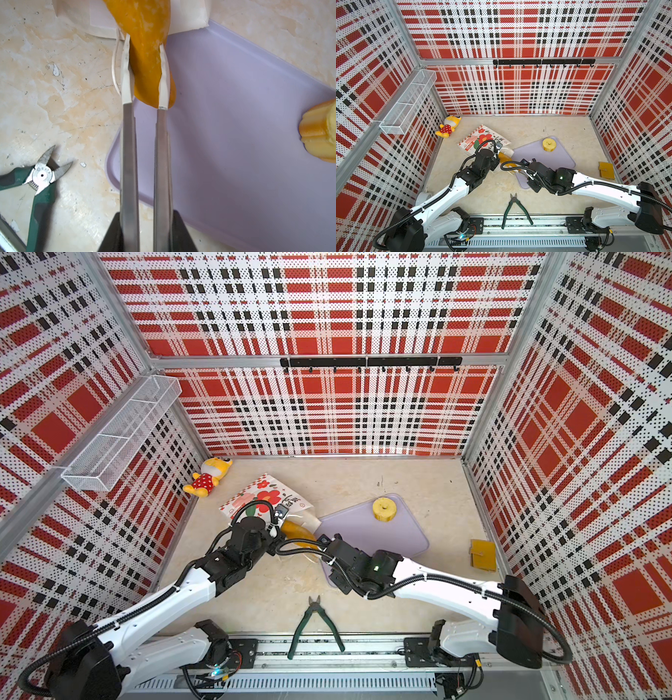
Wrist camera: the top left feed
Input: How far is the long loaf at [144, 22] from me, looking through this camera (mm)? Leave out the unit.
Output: 125
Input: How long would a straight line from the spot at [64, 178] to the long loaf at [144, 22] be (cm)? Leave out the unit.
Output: 19.0
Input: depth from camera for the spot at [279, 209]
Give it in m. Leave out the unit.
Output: 0.268
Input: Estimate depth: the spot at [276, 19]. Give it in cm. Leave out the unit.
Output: 32.0
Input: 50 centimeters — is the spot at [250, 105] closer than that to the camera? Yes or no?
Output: yes
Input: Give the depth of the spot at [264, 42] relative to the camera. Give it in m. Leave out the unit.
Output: 0.307
